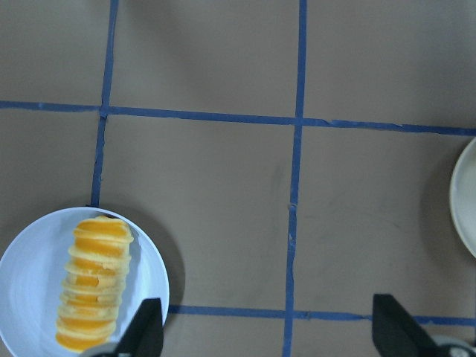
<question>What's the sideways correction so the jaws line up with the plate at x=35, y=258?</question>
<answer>left 258 mm</answer>
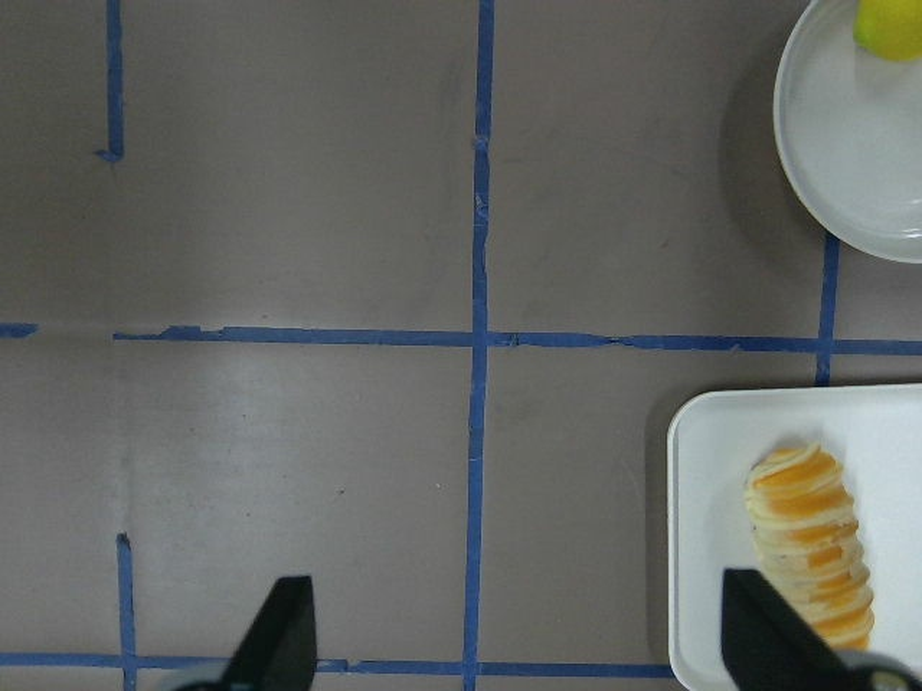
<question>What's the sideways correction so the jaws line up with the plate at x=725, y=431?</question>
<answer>right 169 mm</answer>
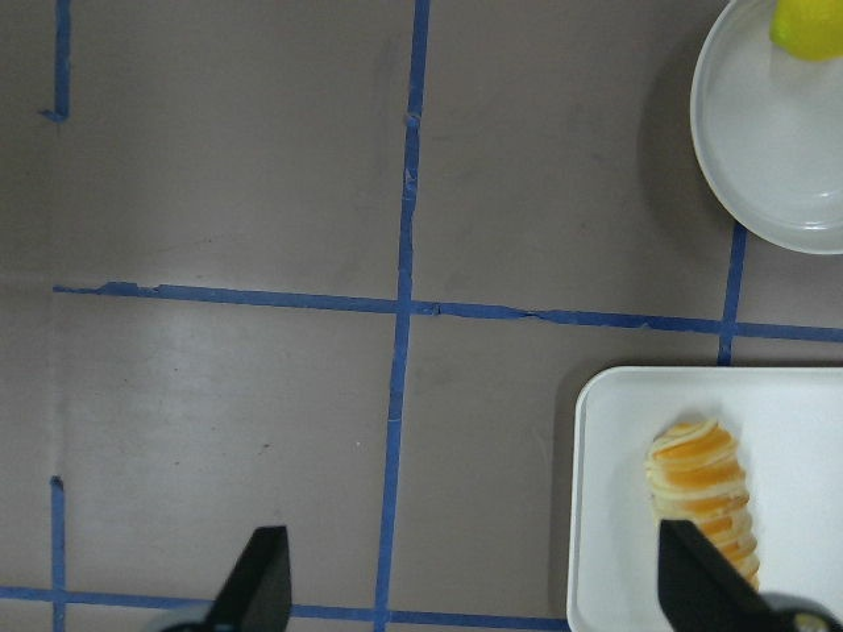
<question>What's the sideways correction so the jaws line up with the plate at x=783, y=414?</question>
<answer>right 254 mm</answer>
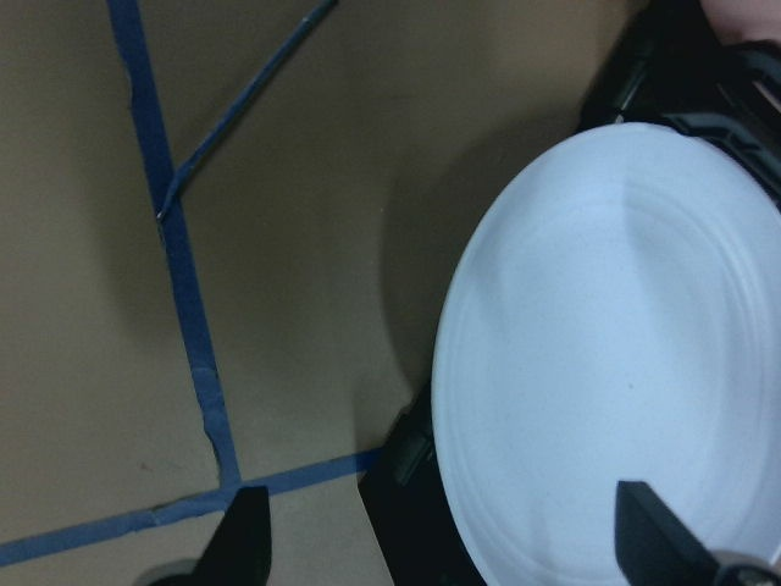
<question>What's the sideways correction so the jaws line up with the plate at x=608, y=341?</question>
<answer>right 81 mm</answer>
